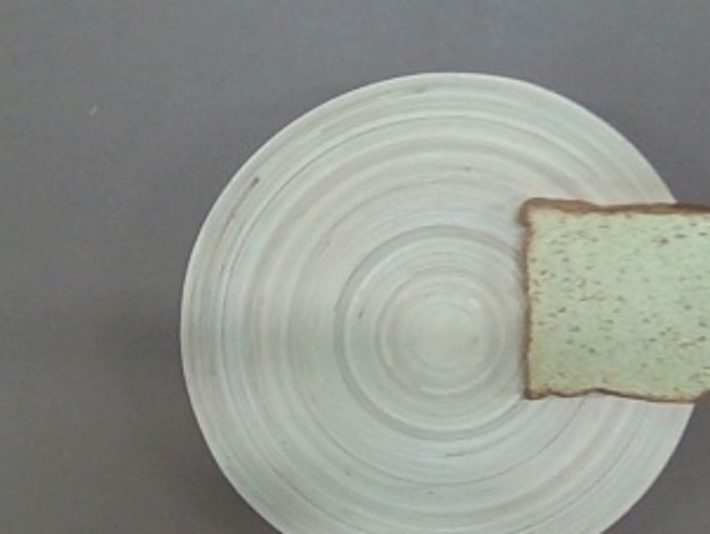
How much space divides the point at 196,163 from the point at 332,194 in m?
0.086

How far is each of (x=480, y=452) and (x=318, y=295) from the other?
0.138 m

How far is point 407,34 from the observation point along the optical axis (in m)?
0.529

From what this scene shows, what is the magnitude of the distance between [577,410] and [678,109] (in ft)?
0.604

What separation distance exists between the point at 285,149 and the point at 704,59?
243mm

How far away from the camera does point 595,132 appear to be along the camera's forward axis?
495mm

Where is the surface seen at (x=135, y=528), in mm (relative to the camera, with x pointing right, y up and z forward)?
(-142, -169, 580)

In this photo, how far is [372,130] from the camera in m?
0.506

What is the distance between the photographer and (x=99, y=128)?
0.543 metres

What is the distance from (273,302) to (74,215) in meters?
0.130

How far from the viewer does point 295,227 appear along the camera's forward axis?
524 mm

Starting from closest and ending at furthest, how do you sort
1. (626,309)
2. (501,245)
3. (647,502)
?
(626,309)
(501,245)
(647,502)

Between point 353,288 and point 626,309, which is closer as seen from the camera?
point 626,309

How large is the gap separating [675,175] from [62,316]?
1.234 ft

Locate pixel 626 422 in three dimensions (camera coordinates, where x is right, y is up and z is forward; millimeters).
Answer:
(160, -92, 525)

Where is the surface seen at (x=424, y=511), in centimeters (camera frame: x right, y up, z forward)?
(4.3, -15.0, 54.6)

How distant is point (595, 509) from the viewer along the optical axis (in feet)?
1.736

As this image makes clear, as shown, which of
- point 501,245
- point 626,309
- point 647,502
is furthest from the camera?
point 647,502

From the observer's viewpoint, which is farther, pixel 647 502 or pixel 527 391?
pixel 647 502

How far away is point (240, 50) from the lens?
534 mm

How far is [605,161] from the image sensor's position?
19.68 inches

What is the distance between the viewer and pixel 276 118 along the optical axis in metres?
0.540

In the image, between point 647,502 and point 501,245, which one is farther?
point 647,502
